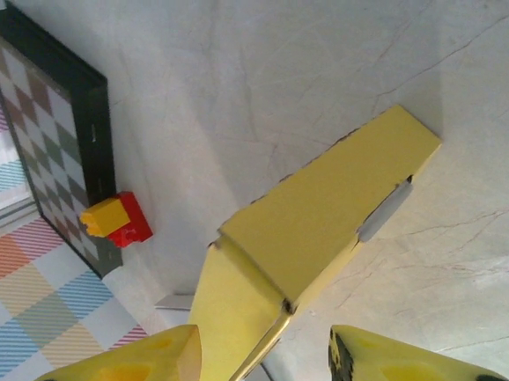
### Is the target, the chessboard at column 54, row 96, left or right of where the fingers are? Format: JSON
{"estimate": "left"}

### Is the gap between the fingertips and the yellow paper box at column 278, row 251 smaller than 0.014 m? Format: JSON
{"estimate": false}

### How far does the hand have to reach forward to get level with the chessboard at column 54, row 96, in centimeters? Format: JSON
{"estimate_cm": 28.7}

